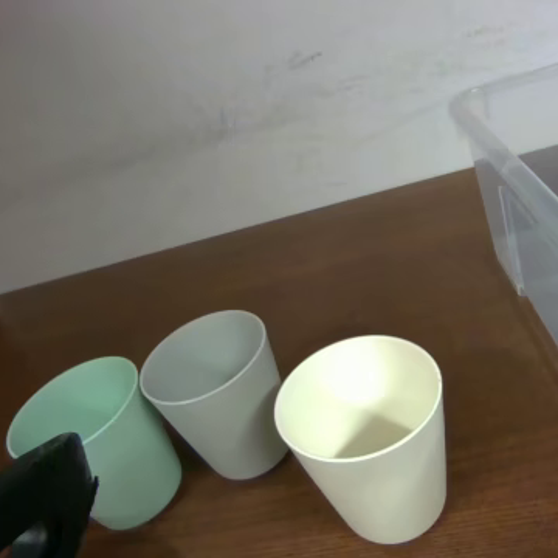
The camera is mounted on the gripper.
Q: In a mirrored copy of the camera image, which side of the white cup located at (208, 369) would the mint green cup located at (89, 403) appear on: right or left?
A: right
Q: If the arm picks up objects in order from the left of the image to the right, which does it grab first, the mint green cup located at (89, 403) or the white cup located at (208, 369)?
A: the mint green cup
